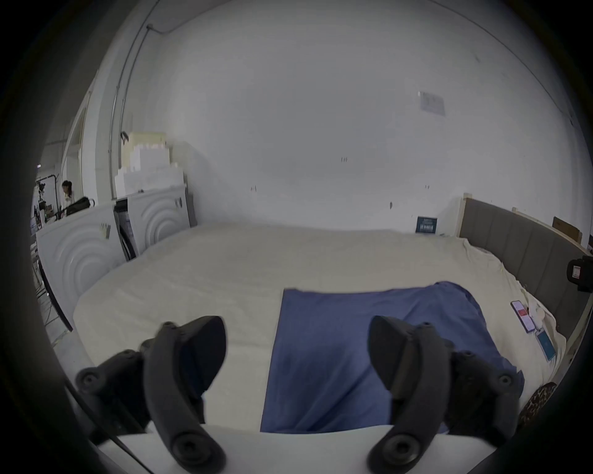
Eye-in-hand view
the spot at column 221, row 196 z-depth: 131.9 centimetres
the spot at column 414, row 292 distance from lens: 46.2 centimetres
range the spot at column 369, row 140 to the spot at column 221, row 196: 118.2 centimetres
